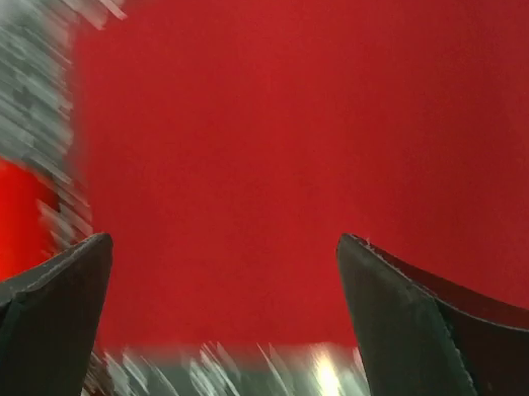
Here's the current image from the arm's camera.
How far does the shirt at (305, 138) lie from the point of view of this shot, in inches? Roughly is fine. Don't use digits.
fifteen inches
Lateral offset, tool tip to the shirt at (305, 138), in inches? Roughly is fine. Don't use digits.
right by three inches
